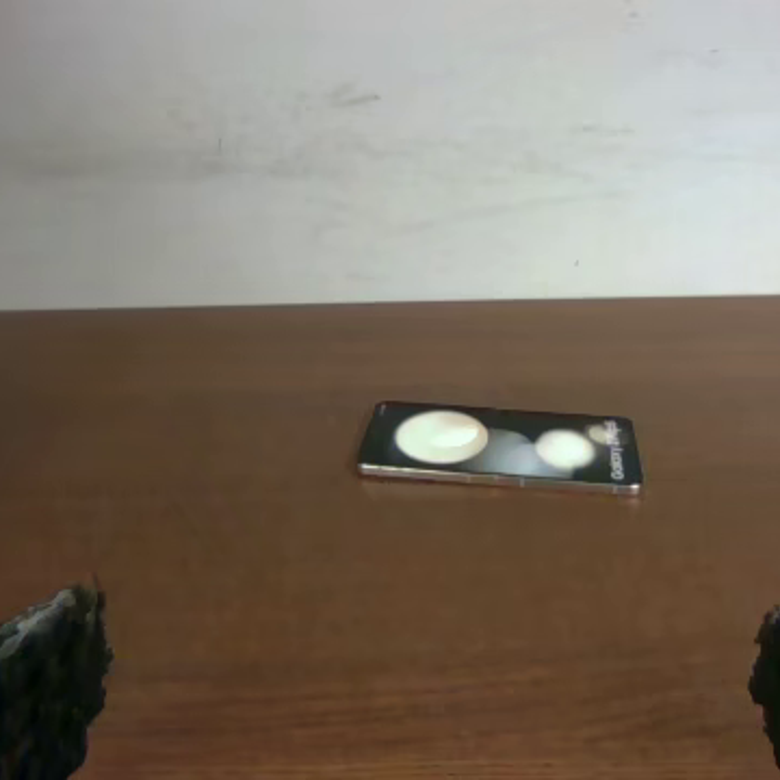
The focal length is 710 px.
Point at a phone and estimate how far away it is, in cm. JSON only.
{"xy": [436, 443], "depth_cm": 43.9}
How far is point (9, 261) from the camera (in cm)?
61.0
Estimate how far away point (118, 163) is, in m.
0.57
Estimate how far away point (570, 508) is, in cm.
39.0
